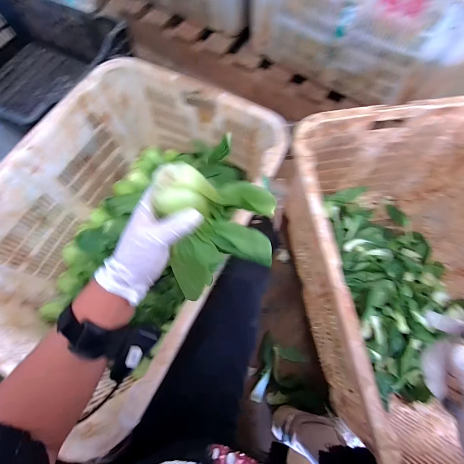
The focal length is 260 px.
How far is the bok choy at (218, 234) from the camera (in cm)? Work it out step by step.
Opposite edges: (191, 165), (191, 300)
Real span ≈ 16.3 cm
Apparent span = 300 − 165 = 135 px
Depth = focal length × real span ÷ apparent span = 260 × 16.3 ÷ 135 = 31.4 cm
